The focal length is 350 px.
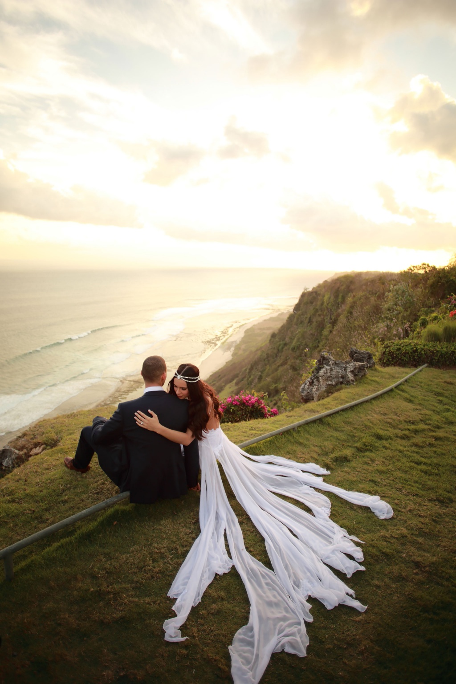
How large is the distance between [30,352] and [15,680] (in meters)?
41.7

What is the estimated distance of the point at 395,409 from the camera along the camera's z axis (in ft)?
28.4

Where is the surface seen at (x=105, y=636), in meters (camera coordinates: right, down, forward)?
(-1.08, 2.60, 3.11)

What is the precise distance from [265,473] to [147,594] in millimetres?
2470

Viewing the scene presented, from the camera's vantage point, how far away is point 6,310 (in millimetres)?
68188

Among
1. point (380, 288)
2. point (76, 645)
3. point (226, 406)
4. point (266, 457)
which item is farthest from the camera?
point (380, 288)

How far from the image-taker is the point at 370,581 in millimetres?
3771

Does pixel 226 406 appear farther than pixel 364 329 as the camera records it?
No

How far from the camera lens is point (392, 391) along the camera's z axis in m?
9.84

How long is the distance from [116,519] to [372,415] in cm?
620

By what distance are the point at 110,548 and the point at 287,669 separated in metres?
2.24

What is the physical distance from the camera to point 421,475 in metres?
5.88

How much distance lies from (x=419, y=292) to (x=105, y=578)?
1807 centimetres

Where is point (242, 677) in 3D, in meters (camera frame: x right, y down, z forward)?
(0.11, 2.65, 2.79)

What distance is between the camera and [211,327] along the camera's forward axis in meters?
52.3

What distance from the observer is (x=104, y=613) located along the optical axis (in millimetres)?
3312

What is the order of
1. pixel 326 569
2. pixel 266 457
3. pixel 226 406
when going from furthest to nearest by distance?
pixel 226 406 > pixel 266 457 > pixel 326 569

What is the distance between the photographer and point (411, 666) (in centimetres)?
289

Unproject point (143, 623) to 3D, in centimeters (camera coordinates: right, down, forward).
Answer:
(-78, 259, 324)

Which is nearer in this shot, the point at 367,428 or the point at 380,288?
the point at 367,428

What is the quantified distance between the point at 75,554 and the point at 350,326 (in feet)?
65.7

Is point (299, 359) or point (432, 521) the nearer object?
point (432, 521)

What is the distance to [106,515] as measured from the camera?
456 centimetres
